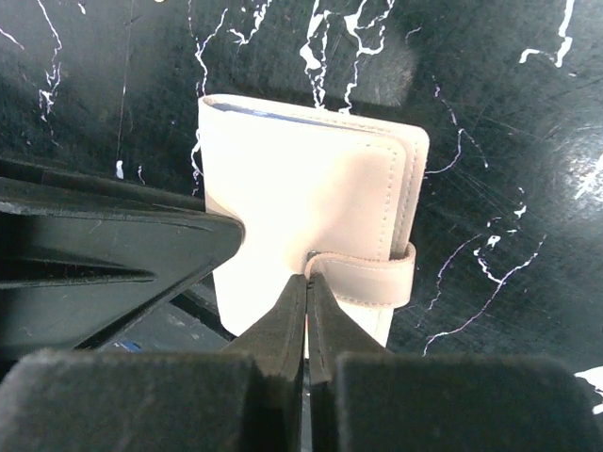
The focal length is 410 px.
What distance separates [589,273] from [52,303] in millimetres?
168

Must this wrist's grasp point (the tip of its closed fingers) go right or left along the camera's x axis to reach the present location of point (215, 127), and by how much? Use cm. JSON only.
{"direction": "left", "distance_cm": 3.2}

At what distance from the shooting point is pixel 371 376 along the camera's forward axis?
0.03 meters

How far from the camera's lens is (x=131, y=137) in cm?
17.8

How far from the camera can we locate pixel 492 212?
0.429 feet

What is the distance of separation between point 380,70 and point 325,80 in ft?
0.06

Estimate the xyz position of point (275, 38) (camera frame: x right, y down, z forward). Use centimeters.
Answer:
(-0.8, -6.0, 13.1)

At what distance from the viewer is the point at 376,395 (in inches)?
1.24

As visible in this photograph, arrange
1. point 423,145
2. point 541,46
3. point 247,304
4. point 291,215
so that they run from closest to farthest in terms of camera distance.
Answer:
1. point 541,46
2. point 423,145
3. point 291,215
4. point 247,304

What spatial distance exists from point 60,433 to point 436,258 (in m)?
0.14

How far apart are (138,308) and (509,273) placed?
128 mm

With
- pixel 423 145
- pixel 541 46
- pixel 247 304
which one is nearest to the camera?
pixel 541 46

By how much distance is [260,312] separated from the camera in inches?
7.12

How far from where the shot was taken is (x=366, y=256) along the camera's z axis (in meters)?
0.14

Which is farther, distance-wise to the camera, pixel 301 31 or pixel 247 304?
pixel 247 304

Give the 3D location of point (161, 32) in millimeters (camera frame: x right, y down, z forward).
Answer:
(-50, -69, 146)

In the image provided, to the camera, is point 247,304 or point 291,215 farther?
point 247,304

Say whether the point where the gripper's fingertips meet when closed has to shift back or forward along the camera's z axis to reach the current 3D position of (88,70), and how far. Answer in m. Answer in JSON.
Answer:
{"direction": "forward", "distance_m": 0.020}

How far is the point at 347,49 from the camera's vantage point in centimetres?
12.4

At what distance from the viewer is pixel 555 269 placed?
0.431ft

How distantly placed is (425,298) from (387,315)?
0.02 m

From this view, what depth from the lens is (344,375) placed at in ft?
0.11

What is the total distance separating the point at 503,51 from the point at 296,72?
6.2 centimetres

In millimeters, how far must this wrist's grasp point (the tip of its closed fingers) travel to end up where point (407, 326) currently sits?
51

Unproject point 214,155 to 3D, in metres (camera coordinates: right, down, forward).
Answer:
(-0.031, -0.025, 0.148)

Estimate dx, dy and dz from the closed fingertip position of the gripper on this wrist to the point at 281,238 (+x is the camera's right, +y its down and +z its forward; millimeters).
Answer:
(-10, -16, 5)

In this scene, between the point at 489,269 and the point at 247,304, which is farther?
the point at 247,304
